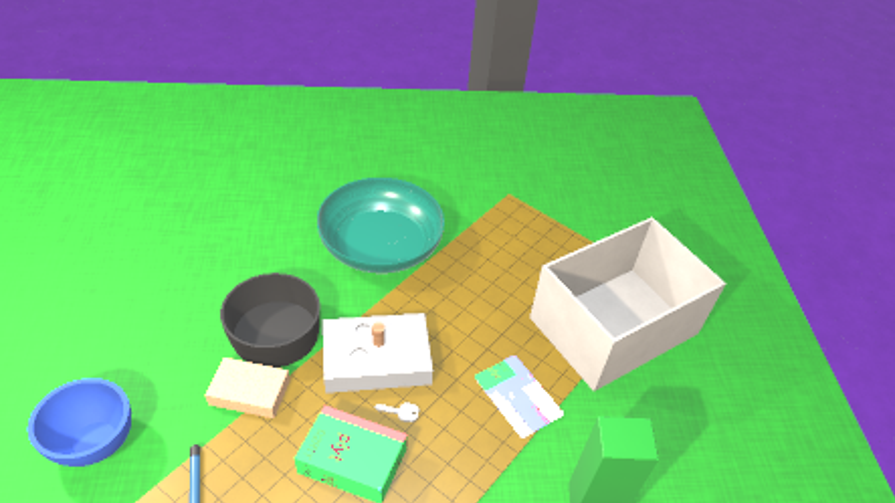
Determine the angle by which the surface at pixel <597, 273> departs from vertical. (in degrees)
1

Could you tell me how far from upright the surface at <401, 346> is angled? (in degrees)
90

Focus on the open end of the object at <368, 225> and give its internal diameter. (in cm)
14

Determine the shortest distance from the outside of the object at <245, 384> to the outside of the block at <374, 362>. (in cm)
3

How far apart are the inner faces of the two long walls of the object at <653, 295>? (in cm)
11

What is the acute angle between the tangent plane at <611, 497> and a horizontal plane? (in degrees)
90

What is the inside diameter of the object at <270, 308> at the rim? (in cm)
9

